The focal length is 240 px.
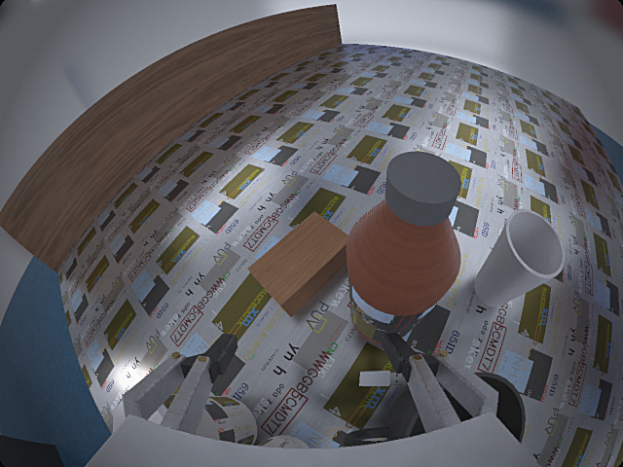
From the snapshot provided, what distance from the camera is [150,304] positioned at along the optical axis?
0.27 meters

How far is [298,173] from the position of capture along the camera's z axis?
0.37m

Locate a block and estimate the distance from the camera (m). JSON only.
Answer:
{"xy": [302, 263], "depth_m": 0.229}

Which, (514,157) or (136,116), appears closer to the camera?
(514,157)

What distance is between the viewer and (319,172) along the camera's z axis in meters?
0.36

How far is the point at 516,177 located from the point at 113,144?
0.85 m

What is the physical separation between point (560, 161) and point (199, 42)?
94.2cm

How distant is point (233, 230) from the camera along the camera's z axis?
1.057 feet

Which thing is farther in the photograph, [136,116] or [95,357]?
[136,116]

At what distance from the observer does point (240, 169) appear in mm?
402

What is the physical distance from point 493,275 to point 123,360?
17.74 inches

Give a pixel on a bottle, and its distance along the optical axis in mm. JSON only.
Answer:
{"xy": [404, 249], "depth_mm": 96}

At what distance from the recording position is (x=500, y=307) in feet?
0.64

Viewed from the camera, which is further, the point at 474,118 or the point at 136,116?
the point at 136,116

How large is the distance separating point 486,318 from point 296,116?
0.50m

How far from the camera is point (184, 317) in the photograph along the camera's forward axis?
255mm

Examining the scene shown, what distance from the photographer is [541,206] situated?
0.25 metres

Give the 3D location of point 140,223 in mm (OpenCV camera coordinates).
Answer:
(-326, -19, 377)

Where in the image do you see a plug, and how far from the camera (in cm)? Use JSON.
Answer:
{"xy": [380, 378], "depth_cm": 18.1}

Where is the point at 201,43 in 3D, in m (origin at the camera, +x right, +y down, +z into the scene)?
(-0.311, -0.536, 0.475)

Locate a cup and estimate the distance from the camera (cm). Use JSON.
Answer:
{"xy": [507, 266], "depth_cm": 14.8}
